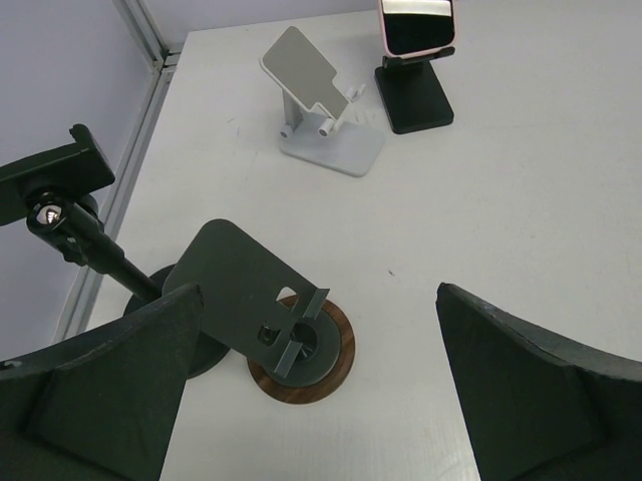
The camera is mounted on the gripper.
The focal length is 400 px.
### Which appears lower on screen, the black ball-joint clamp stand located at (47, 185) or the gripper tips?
The gripper tips.

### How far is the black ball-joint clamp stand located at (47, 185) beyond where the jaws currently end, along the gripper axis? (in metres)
0.092 metres.

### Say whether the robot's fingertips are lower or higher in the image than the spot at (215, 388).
Higher.

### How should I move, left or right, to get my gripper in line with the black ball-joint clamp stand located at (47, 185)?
Left.

